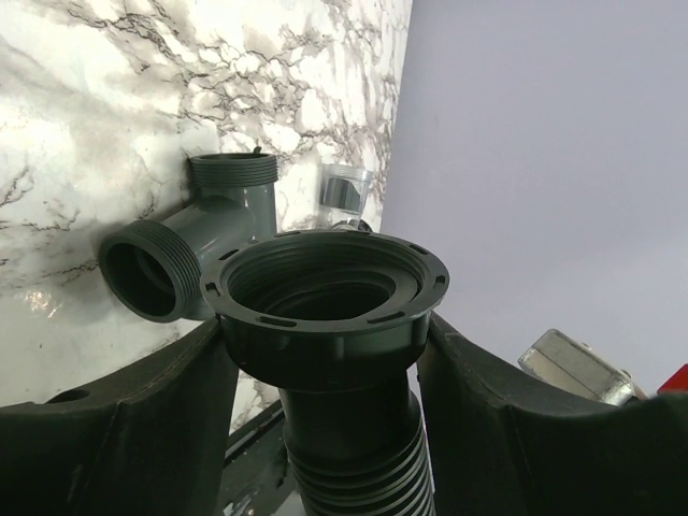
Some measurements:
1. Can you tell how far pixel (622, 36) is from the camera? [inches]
29.4 in
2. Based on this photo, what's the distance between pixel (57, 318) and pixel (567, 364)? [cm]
24.7 cm
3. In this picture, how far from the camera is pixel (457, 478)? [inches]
3.6 in
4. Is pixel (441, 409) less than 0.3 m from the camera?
yes
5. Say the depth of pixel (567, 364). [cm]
17.9 cm
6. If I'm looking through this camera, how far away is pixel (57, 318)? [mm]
215 mm
